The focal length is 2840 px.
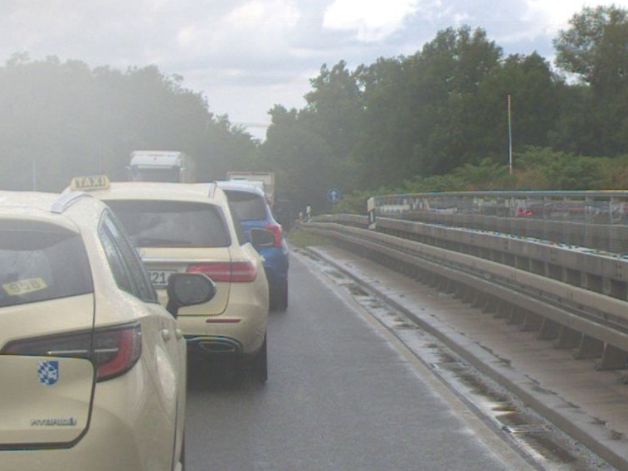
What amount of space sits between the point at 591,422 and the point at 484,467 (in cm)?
178

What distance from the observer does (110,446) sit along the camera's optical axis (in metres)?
9.60

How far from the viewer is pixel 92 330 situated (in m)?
9.70

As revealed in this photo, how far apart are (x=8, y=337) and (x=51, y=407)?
27 centimetres

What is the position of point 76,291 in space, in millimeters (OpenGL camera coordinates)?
(-829, -195, -9918)

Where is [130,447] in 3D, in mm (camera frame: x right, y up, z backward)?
(-620, -713, -9622)

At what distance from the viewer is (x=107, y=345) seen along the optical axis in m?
9.70

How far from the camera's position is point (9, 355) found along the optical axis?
9.59 metres

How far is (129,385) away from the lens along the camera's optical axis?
9702 millimetres

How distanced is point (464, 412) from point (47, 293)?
8.10m

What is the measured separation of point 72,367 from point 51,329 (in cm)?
15

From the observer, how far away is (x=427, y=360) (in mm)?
23377

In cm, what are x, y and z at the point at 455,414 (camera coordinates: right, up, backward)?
(91, -114, -1827)

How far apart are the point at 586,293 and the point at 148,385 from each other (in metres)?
11.8

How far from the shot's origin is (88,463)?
957 centimetres

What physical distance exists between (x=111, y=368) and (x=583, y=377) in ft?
36.6

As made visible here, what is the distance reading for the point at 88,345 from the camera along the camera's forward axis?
9.67m

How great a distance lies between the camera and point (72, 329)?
31.7ft
